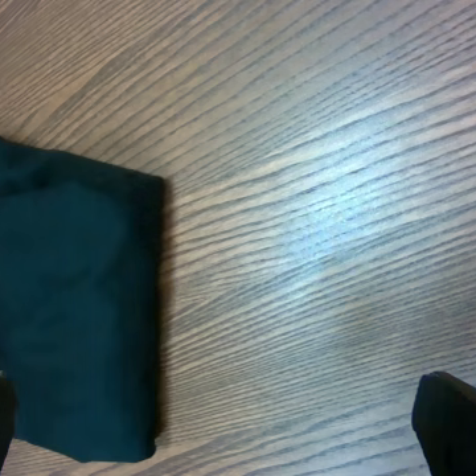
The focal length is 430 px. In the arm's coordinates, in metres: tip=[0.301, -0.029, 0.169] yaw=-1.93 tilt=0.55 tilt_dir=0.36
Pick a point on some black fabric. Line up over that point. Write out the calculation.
Black fabric: pixel (42, 253)
Where the gripper would land: (326, 288)
Error right in the picture ≈ -0.184 m
Error up in the picture ≈ 0.018 m
Picture right, in the arm's axes = (cos(yaw), sin(yaw)) = (cos(-1.93), sin(-1.93)) = (-0.352, -0.936)
Picture up, in the arm's axes = (-sin(yaw), cos(yaw)) = (0.936, -0.352)
Move = error right * picture right + error up * picture up = -0.184 * (-0.352, -0.936) + 0.018 * (0.936, -0.352) = (0.082, 0.166) m
Target = tip + move = (0.301, -0.029) + (0.082, 0.166) = (0.383, 0.137) m
Distance to move = sqrt(0.082^2 + 0.166^2) = 0.185 m
Lined up to begin with (within 0.02 m)? 0.185 >= 0.02, so no
